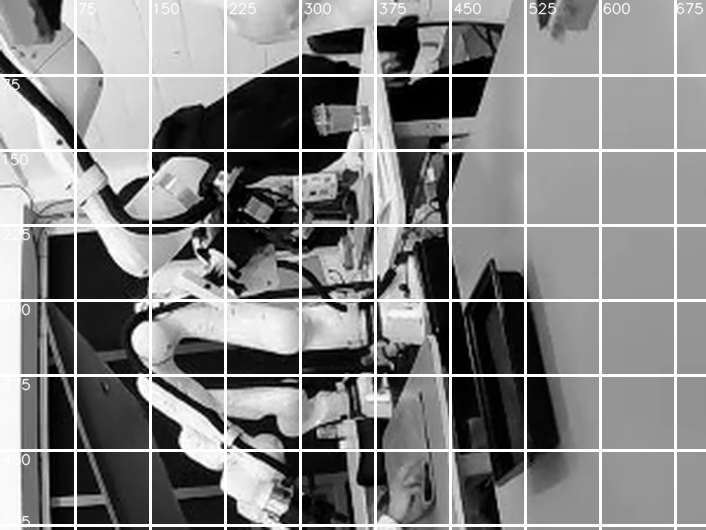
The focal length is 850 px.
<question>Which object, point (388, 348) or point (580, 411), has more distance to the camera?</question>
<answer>point (388, 348)</answer>
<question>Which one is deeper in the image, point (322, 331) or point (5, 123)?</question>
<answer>point (5, 123)</answer>
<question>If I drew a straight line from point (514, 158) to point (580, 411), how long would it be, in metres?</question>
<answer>about 0.23 m</answer>
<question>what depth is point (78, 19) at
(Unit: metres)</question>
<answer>about 3.89 m</answer>
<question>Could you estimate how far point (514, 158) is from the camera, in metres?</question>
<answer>about 0.74 m</answer>
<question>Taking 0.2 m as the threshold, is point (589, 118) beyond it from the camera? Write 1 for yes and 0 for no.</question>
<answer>1</answer>
